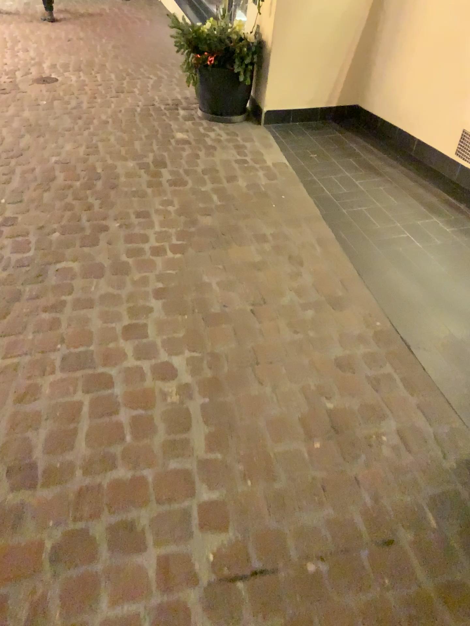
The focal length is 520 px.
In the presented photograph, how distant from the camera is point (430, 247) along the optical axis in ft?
7.91

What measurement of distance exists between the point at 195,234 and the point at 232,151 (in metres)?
1.06

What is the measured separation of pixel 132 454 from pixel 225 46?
2.93 meters

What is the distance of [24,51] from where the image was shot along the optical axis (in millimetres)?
4914

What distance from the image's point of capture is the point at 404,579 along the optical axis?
1.21 m

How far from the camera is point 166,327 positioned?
1884 millimetres

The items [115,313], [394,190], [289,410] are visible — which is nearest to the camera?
[289,410]

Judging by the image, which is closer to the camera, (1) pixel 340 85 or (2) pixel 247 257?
(2) pixel 247 257

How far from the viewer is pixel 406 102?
10.6 ft

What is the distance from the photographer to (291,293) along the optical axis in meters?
2.10

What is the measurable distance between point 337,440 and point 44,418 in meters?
0.86

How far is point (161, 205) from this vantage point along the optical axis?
2.62 metres

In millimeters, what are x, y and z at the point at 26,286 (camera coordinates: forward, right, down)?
(2023, -803, -79)

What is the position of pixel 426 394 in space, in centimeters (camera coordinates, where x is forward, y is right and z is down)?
(169, 62, 28)

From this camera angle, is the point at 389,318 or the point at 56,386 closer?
the point at 56,386

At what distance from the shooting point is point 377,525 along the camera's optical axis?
132cm

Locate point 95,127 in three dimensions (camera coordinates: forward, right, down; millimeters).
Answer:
(3439, -914, -1182)

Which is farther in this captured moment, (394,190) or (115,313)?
(394,190)

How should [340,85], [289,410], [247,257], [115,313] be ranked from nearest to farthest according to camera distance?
[289,410] < [115,313] < [247,257] < [340,85]

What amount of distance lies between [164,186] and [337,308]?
1.27 m

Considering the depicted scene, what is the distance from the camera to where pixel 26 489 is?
1.34 m

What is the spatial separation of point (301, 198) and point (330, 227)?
1.08ft

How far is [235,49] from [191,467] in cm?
296
